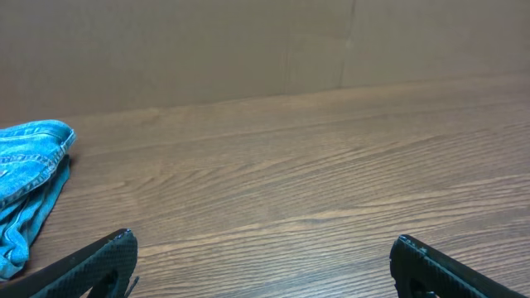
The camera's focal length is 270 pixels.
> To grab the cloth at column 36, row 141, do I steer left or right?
Left.
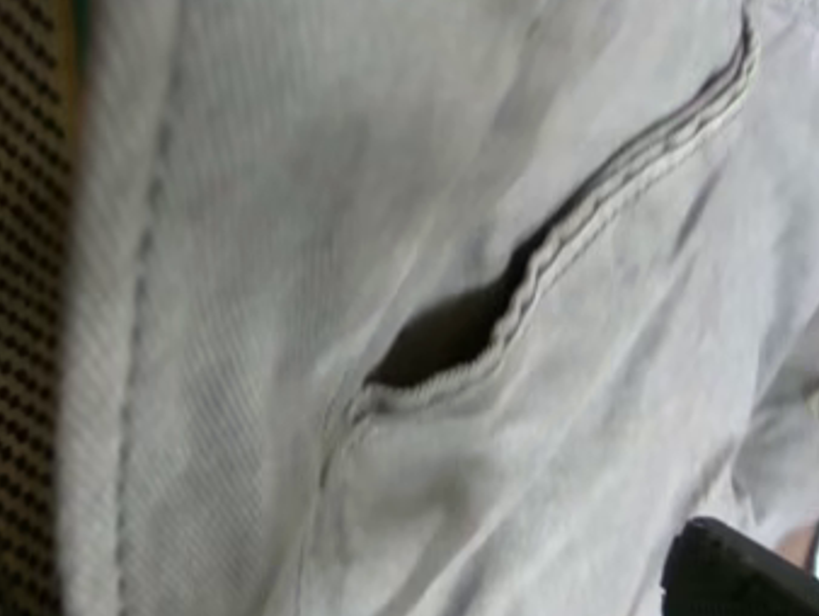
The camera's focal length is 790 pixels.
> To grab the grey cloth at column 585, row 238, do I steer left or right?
Right.
